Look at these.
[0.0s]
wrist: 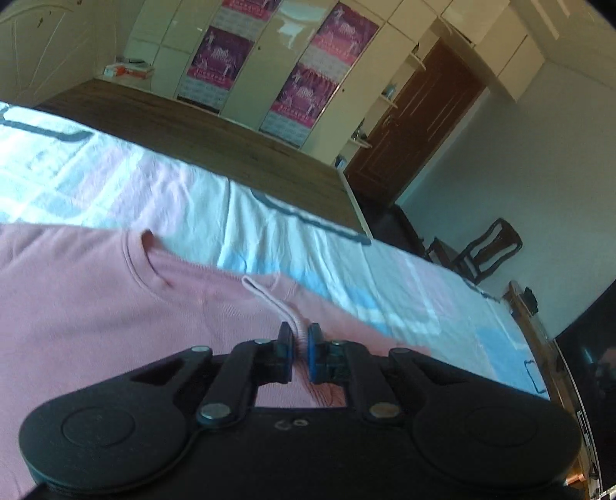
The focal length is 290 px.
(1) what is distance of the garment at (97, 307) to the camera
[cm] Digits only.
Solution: 19.8
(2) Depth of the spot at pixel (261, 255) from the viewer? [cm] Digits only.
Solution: 36.2
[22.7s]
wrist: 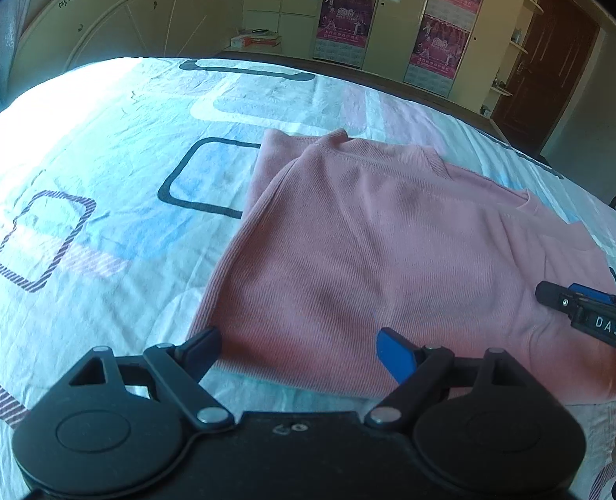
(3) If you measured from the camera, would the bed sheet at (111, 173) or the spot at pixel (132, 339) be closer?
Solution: spot at pixel (132, 339)
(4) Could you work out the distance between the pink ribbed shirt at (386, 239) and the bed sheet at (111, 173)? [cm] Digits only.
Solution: 27.0
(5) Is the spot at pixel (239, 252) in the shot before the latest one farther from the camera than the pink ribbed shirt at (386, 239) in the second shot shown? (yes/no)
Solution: Yes
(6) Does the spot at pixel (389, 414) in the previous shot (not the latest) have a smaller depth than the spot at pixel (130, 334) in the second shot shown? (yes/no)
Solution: Yes
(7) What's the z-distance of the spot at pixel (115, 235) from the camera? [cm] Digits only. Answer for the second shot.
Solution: 19.8
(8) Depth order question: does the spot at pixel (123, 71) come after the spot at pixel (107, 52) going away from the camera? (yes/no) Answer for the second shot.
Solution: No
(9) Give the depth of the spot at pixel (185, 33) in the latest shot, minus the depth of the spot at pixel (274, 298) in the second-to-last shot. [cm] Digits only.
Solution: 81.8
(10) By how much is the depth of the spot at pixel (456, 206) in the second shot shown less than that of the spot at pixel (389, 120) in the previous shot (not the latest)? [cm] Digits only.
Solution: 242.9
